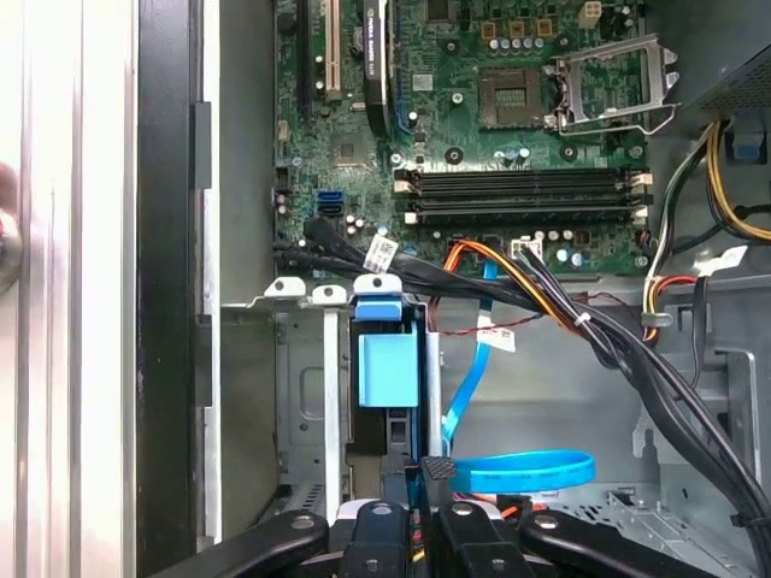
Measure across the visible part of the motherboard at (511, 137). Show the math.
Actual size ≈ 24.2 cm
Edge pixels: (276, 137), (645, 137)
Size in the image = 645 − 276 = 369 px
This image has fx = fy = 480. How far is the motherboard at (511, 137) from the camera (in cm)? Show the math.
Distance = focal length × actual size ÷ size in the image = 480 × 24.2 ÷ 369 = 31.5 cm
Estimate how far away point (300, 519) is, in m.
0.108
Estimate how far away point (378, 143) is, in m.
0.319
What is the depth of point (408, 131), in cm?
31.7
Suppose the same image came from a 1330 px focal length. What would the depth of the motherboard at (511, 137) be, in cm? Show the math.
Distance = focal length × actual size ÷ size in the image = 1330 × 24.2 ÷ 369 = 87.2 cm
